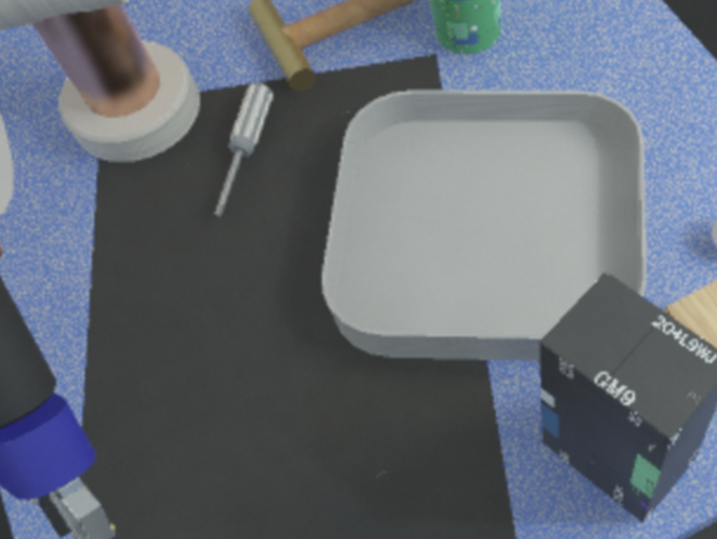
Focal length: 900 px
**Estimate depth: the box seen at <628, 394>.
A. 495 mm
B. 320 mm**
A.

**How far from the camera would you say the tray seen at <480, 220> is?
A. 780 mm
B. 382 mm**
A.

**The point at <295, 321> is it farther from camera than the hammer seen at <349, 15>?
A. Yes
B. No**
B.

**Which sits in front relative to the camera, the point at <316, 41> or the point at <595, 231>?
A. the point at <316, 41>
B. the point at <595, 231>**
B.

